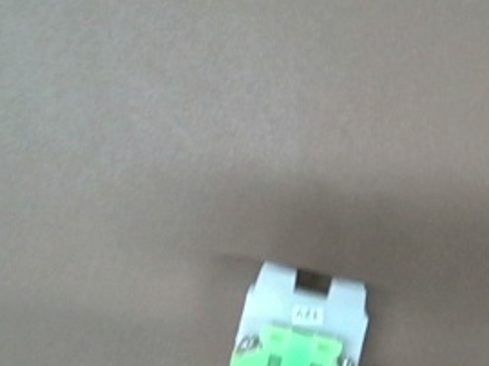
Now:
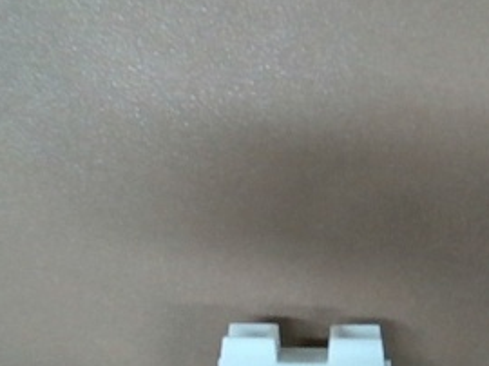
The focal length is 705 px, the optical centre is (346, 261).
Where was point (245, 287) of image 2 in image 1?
[219, 246]
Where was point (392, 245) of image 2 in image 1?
[322, 219]
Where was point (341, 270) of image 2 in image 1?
[287, 236]
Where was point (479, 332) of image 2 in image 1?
[383, 282]
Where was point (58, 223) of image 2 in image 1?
[88, 199]
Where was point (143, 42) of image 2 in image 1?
[153, 75]
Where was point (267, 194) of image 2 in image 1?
[235, 181]
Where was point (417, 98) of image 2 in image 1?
[340, 117]
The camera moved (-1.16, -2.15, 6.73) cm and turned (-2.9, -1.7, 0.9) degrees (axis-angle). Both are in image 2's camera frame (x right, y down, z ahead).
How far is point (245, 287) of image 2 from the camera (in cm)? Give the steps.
In image 1: (219, 246)
Lens distortion: small
With the camera's turn undone = (219, 246) rotated by (2.9, 1.7, -0.9) degrees = (240, 212)
Disparity in y = 212 - 287 = -75 px
Pixels from centre = 212 - 261 = -49 px
Depth = (focal length · move down - pixels from centre · move ahead) / disparity = (705 · (-2.15) - (-49) · 6.73) / (-75) = (-1515.75 - (-329.77)) / (-75) = -1185.98 / (-75) = 15.8 cm
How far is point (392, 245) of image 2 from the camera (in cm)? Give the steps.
In image 1: (322, 219)
Lens distortion: small
With the camera's turn undone = (322, 219) rotated by (2.9, 1.7, -0.9) degrees = (342, 183)
Disparity in y = 183 - 245 = -62 px
Pixels from centre = 183 - 261 = -78 px
Depth = (focal length · move down - pixels from centre · move ahead) / disparity = (705 · (-2.15) - (-78) · 6.73) / (-62) = (-1515.75 - (-524.94)) / (-62) = -990.81 / (-62) = 16.0 cm
